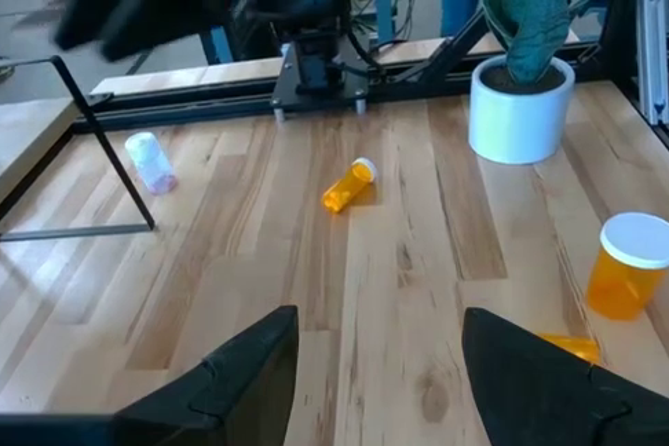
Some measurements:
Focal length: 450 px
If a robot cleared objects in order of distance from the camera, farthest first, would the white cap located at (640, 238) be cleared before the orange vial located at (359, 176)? No.
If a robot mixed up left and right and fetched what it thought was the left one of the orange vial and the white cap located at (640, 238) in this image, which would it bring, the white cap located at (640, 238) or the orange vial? The white cap.
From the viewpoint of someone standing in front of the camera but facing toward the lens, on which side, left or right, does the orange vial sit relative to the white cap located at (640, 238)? Right.
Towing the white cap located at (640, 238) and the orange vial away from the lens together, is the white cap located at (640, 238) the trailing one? Yes.
